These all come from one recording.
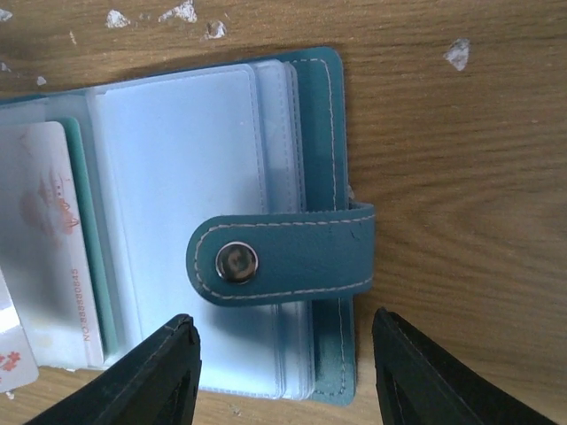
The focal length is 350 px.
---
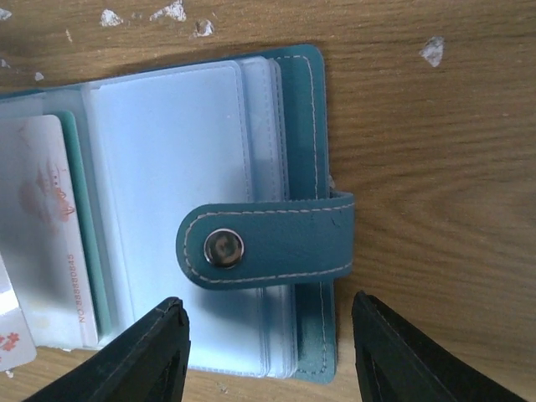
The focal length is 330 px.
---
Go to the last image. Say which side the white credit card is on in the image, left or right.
left

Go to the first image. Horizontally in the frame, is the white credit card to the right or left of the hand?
left

